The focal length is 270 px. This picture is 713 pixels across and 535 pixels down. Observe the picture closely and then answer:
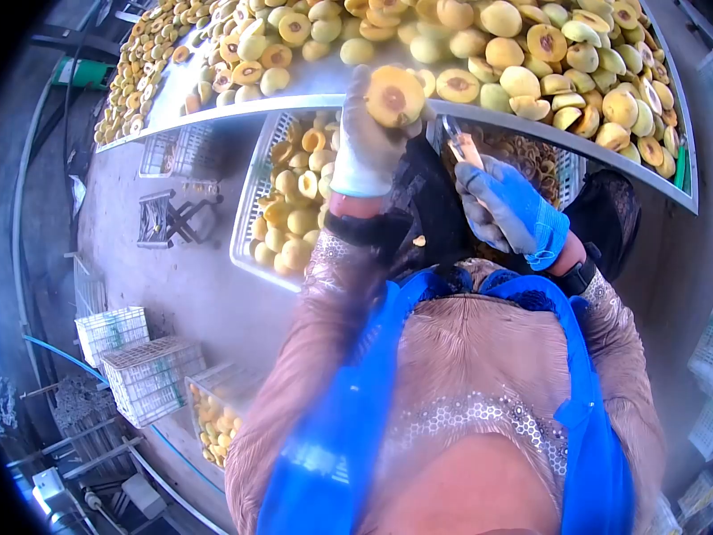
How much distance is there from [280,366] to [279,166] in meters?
0.585

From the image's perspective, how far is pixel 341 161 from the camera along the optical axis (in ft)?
0.924

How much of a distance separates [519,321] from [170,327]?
70.27 inches

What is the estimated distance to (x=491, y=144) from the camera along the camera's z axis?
58.2cm

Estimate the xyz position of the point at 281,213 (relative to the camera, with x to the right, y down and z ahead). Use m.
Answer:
(-0.181, -0.130, 0.638)

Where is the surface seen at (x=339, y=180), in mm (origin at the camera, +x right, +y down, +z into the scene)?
(-19, -95, 290)

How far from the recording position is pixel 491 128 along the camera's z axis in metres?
0.586

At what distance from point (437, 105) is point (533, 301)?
0.305 m

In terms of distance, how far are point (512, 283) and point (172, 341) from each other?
1642 mm

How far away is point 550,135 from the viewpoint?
30.1 centimetres

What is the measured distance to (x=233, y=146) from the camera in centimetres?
99.2

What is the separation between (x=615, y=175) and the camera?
28.4 centimetres

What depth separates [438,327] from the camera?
0.801ft

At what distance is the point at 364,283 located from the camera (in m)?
0.349

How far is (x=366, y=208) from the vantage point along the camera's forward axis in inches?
12.14

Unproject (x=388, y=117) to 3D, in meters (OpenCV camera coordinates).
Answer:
(0.031, -0.159, 0.257)
